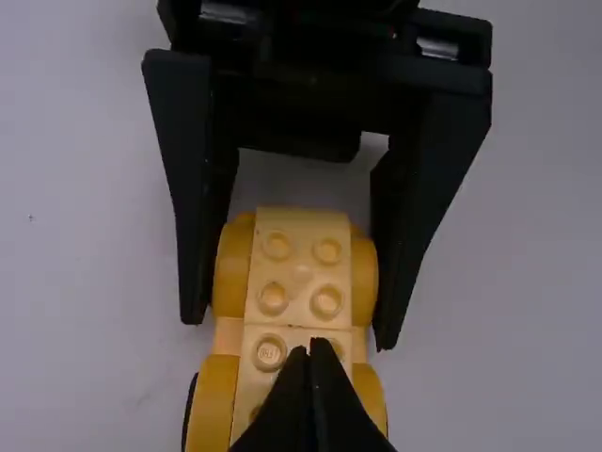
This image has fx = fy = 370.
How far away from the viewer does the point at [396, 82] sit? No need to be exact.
101 mm
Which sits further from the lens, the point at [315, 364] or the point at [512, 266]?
the point at [512, 266]
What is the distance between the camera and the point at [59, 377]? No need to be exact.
121 mm
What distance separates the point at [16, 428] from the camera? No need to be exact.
114 mm
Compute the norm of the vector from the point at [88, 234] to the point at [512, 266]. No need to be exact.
183 mm
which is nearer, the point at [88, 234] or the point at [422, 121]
the point at [422, 121]
